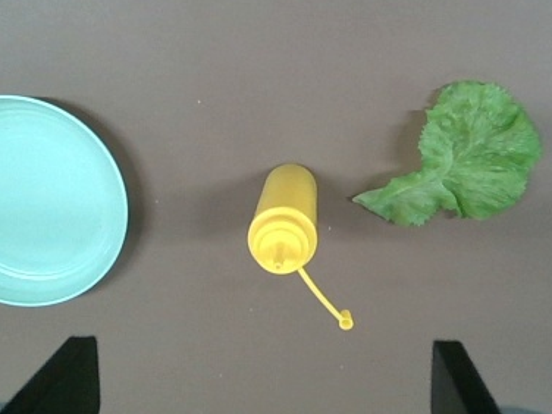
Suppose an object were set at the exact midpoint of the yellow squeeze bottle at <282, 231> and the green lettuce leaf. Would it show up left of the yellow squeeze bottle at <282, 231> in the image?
no
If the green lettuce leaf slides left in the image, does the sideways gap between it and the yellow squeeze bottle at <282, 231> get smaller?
yes
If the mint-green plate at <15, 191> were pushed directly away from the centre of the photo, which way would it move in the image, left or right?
left
